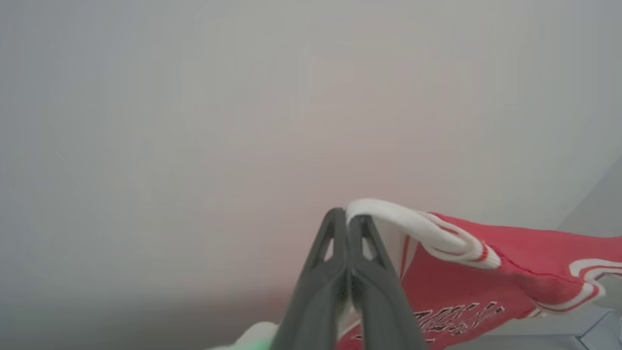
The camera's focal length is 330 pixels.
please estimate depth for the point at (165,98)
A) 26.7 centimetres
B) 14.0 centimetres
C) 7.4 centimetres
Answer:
A
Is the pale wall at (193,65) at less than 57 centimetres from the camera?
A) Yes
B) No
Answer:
A
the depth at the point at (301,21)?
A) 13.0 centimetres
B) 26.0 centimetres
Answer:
B
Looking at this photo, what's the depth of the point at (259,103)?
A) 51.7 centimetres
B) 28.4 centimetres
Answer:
B
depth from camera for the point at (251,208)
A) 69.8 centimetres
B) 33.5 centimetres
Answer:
B
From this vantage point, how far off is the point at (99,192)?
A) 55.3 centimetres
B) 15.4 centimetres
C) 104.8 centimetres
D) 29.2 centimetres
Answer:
D
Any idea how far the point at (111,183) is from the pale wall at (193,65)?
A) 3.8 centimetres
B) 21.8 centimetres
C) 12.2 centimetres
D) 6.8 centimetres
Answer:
C
